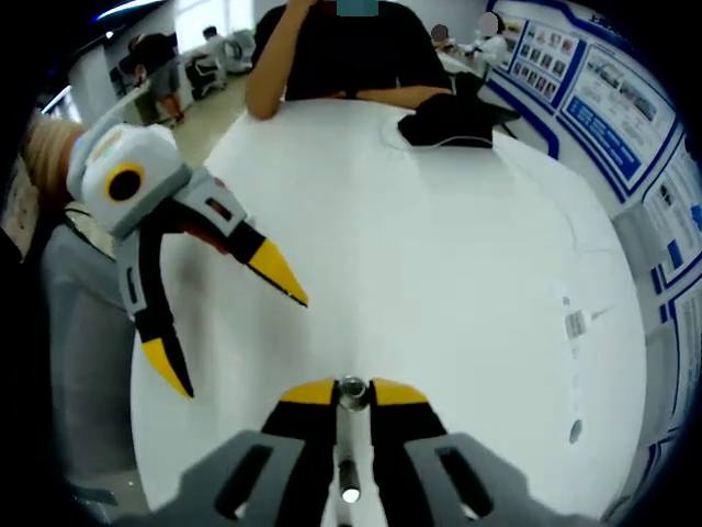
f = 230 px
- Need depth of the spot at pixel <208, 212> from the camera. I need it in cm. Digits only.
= 12.7
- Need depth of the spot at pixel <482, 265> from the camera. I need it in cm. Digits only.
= 25.4
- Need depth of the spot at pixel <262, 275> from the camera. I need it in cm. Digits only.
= 13.5
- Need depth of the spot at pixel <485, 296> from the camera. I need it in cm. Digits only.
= 23.5
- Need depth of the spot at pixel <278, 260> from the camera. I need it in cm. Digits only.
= 13.8
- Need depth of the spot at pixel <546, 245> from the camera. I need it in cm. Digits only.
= 28.7
